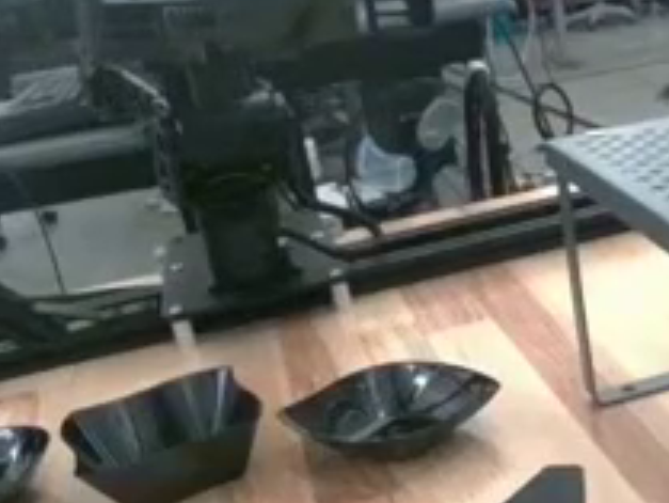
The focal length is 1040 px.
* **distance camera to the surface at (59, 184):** 134.8 cm.
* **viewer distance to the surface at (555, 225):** 77.8 cm.
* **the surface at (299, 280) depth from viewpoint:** 75.3 cm.
